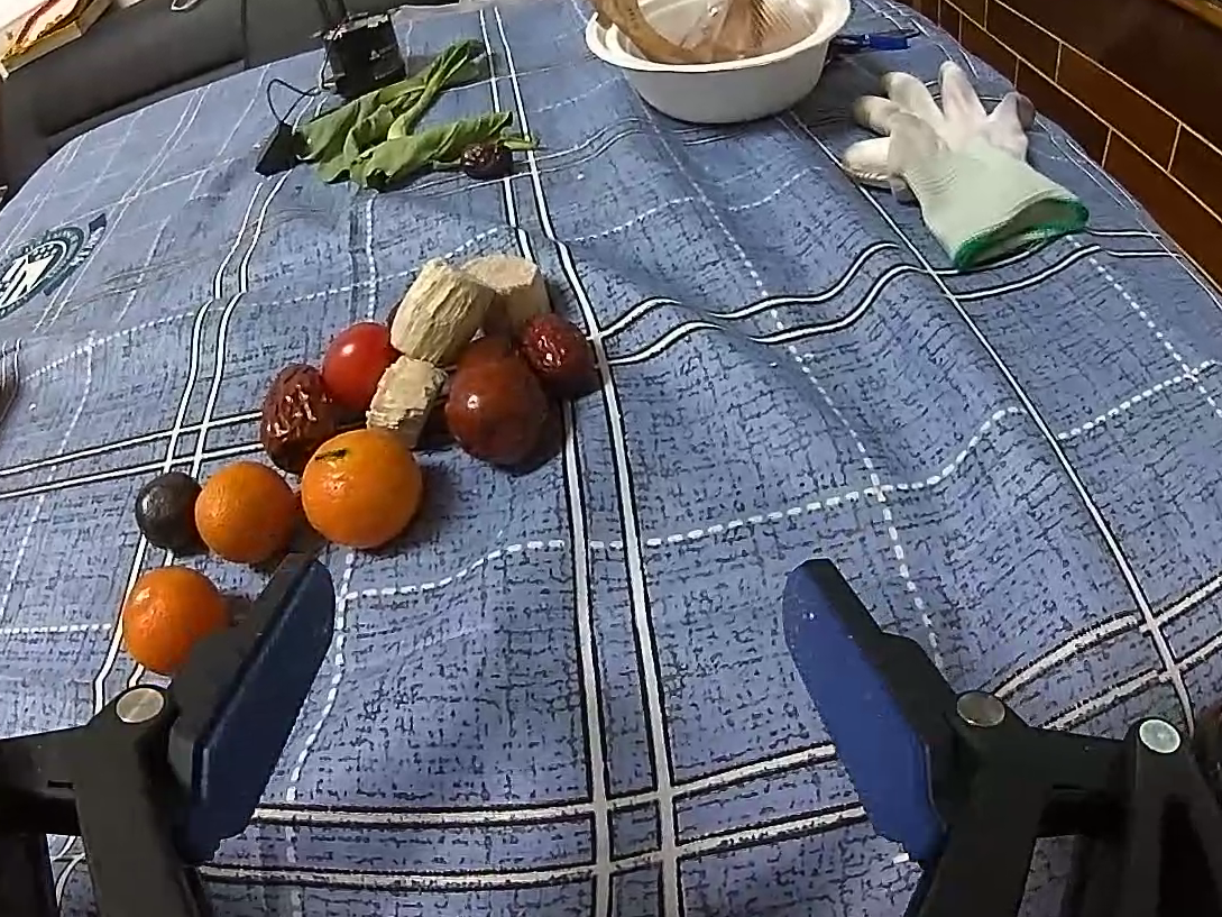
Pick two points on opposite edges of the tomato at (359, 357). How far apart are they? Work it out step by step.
Actual size ≈ 2.9 cm
Edges: (334, 399), (379, 324)
Apparent size = √((379 − 334)² + (399 − 324)²) = 87 px
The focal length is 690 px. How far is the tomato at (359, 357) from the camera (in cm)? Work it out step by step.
Depth = focal length × actual size / apparent size = 690 × 2.9 / 87 = 23.0 cm
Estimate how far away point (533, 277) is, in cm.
24.3
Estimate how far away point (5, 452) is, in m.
0.256
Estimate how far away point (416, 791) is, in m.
0.137
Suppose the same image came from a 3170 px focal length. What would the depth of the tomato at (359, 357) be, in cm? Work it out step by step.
Depth = focal length × actual size / apparent size = 3170 × 2.9 / 87 = 105.7 cm
